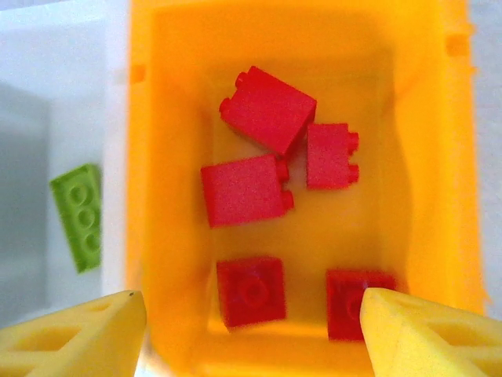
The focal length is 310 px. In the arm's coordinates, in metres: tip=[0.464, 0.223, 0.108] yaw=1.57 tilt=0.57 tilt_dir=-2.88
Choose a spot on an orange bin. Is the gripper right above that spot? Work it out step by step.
Orange bin: pixel (384, 64)
Where the gripper would land: (274, 268)
Offset right in the picture ~ 0.060 m
Offset up in the picture ~ 0.105 m
Picture right, in the arm's axes = (cos(yaw), sin(yaw)) = (cos(1.57), sin(1.57)) = (0.001, 1.000)
Picture up, in the arm's axes = (-sin(yaw), cos(yaw)) = (-1.000, 0.001)
Move = offset right * picture right + offset up * picture up = 0.060 * (0.001, 1.000) + 0.105 * (-1.000, 0.001) = (-0.105, 0.060) m
Target = tip + move = (0.464, 0.223) + (-0.105, 0.060) = (0.359, 0.283) m
Length of the move = sqrt((-0.105)**2 + 0.060**2) = 0.121 m
Lined up (within 0.02 m)? 0.121 >= 0.02, so no
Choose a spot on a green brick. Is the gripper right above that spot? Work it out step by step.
Green brick: pixel (75, 188)
Where the gripper would land: (274, 268)
Offset right in the picture ~ -0.128 m
Offset up in the picture ~ 0.047 m
Picture right, in the arm's axes = (cos(yaw), sin(yaw)) = (cos(1.57), sin(1.57)) = (0.001, 1.000)
Picture up, in the arm's axes = (-sin(yaw), cos(yaw)) = (-1.000, 0.001)
Move = offset right * picture right + offset up * picture up = -0.128 * (0.001, 1.000) + 0.047 * (-1.000, 0.001) = (-0.047, -0.128) m
Target = tip + move = (0.464, 0.223) + (-0.047, -0.128) = (0.417, 0.095) m
Length of the move = sqrt((-0.047)**2 + (-0.128)**2) = 0.136 m
Lined up (within 0.02 m)? 0.136 >= 0.02, so no
